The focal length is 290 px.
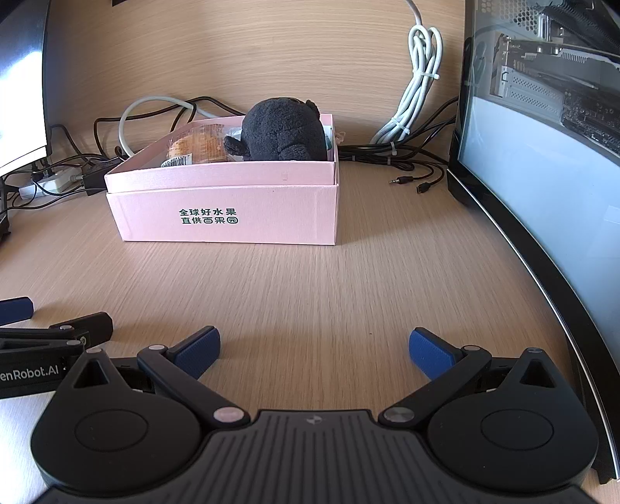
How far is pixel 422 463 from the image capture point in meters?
0.041

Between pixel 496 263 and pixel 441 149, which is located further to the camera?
pixel 441 149

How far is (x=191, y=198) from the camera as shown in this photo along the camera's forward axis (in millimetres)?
194

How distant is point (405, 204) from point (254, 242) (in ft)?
0.501

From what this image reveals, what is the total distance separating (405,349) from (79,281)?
0.823ft

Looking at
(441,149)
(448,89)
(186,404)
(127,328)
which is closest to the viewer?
(186,404)

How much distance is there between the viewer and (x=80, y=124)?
0.340m

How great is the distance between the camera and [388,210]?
26.2 centimetres

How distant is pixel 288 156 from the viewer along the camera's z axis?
0.602ft

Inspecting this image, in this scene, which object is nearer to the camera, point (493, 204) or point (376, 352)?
point (376, 352)

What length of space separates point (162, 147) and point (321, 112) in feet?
0.674

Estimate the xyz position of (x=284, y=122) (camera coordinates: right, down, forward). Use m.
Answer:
(-0.017, -0.096, 0.177)

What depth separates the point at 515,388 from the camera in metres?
0.057

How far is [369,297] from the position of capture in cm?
17.7

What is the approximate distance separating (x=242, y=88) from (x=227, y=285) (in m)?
0.288

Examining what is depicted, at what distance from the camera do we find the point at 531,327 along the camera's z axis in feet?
0.493

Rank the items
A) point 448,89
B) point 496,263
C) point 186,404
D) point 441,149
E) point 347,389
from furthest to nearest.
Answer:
point 441,149, point 448,89, point 496,263, point 347,389, point 186,404

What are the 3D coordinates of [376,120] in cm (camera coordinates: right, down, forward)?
(8.8, -19.3, 34.2)

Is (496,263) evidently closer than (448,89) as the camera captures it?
Yes

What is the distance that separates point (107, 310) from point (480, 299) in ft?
0.842

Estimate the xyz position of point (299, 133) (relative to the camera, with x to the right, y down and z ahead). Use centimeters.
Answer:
(-0.7, -8.9, 18.0)

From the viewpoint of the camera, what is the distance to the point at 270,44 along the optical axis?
0.933 feet

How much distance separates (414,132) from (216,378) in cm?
34.3
